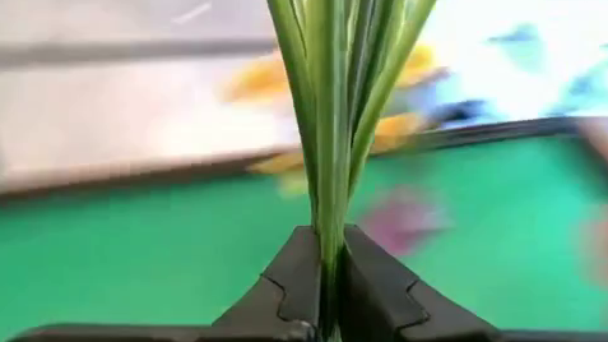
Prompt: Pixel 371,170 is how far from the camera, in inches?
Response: 19.3in

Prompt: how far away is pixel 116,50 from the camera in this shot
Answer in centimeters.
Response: 49.3cm

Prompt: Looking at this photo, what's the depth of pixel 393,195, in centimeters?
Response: 47.7cm

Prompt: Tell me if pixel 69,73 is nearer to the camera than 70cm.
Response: yes

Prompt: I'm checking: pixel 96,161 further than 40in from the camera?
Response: no

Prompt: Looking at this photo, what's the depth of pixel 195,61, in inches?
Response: 20.3in

